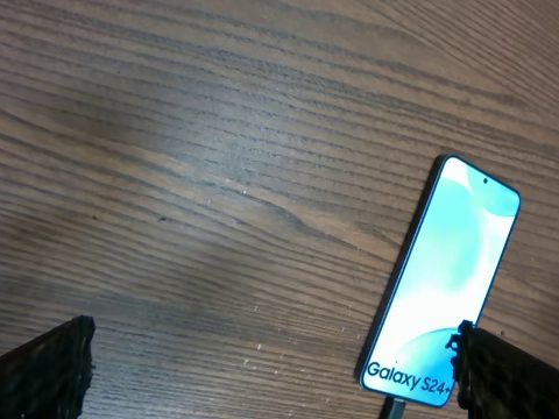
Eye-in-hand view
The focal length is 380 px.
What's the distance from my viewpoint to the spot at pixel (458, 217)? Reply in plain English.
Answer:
The spot at pixel (458, 217) appears at a camera distance of 243 millimetres.
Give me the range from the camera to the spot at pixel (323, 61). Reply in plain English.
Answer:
In camera coordinates, the spot at pixel (323, 61) has a depth of 213 millimetres.
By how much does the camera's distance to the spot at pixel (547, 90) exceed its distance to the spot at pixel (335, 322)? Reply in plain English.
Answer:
The range offset of the spot at pixel (547, 90) beyond the spot at pixel (335, 322) is 47 millimetres.
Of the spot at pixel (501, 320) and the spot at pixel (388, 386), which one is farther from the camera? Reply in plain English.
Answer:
Of the spot at pixel (388, 386) and the spot at pixel (501, 320), the camera is farther from the spot at pixel (501, 320).
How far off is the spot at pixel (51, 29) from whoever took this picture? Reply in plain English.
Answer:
The spot at pixel (51, 29) is at a depth of 168 millimetres.
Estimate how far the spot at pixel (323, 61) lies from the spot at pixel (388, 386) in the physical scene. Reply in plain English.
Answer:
The spot at pixel (388, 386) and the spot at pixel (323, 61) sit about 201 millimetres from each other.
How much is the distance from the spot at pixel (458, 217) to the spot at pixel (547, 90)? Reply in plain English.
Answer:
distance from the spot at pixel (458, 217) to the spot at pixel (547, 90) is roughly 127 millimetres
